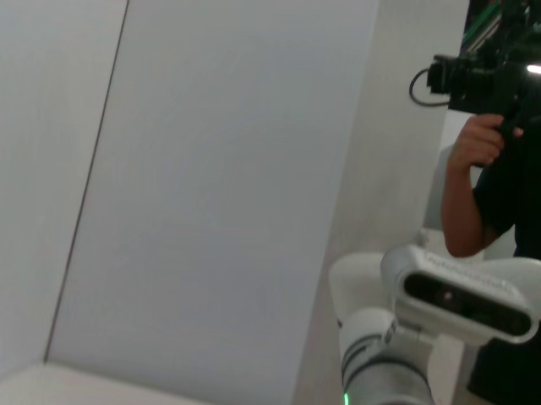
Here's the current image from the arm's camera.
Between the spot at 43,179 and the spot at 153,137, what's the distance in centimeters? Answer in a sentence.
The distance of the spot at 43,179 from the spot at 153,137 is about 17.6 cm.

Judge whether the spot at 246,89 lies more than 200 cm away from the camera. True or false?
False.

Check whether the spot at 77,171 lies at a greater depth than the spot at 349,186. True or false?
False.

